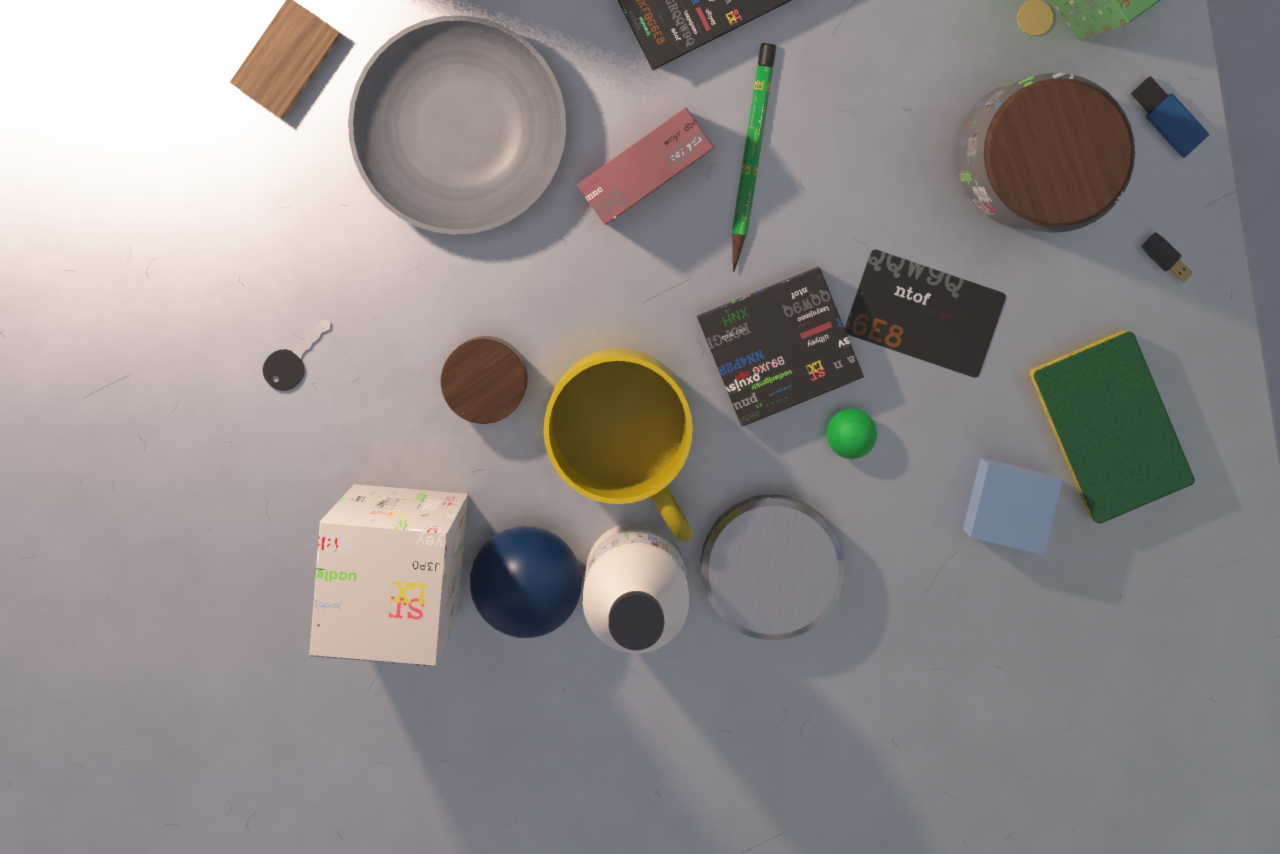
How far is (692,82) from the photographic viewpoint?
1.952 m

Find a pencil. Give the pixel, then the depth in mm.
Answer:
(752,148), 1946 mm

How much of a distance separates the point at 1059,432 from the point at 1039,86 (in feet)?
0.763

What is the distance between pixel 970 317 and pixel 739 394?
0.149 metres

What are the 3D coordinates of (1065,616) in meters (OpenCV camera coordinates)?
(0.257, 0.115, 1.976)

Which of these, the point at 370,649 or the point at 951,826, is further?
the point at 951,826

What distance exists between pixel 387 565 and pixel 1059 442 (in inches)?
17.43

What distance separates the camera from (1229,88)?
288.5 centimetres

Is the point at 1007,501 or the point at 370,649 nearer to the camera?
the point at 370,649

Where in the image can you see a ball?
[525, 581]

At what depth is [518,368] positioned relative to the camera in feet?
6.316

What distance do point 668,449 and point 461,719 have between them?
8.14 inches

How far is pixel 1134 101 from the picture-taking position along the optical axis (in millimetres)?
1954

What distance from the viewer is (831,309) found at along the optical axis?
1.932m

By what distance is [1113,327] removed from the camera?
1964mm

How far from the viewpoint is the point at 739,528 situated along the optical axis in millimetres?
1936

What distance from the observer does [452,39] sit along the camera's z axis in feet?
6.345

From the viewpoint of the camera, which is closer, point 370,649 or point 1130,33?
point 370,649

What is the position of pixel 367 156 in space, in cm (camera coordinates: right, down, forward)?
(-16.1, -16.0, 193.1)
